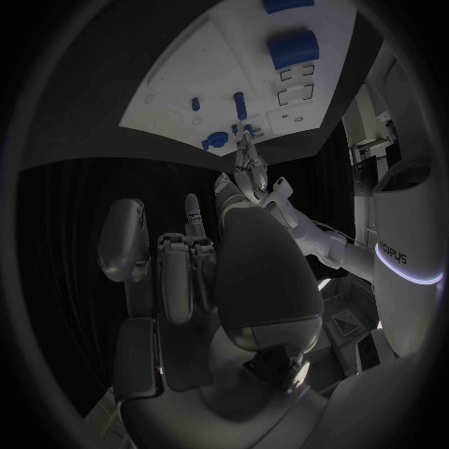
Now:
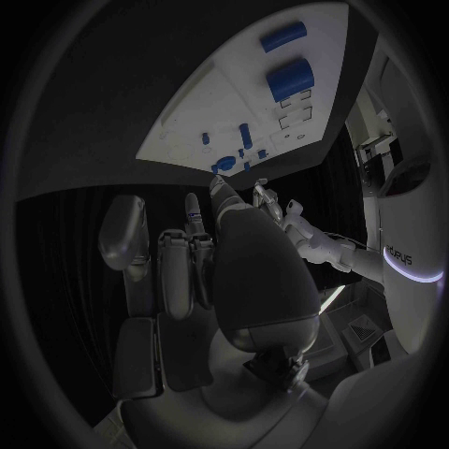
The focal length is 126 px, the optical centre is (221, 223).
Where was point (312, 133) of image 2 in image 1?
[311, 118]
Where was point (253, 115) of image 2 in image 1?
[249, 84]
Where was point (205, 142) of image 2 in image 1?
[195, 108]
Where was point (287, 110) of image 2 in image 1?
[287, 85]
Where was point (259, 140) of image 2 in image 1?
[255, 117]
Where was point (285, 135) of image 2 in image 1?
[283, 114]
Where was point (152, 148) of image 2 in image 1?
[137, 114]
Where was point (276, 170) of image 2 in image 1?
[269, 155]
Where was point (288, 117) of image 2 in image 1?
[288, 92]
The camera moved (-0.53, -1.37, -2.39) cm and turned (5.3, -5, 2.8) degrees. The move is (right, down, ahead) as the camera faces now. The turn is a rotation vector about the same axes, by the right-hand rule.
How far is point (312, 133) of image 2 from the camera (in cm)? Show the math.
Match in image 1: (311, 118)
Lens distortion: too large to triangulate
Depth ≈ 26.2 cm
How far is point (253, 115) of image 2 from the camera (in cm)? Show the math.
Match in image 1: (249, 84)
Lens distortion: too large to triangulate
Depth ≈ 18.6 cm
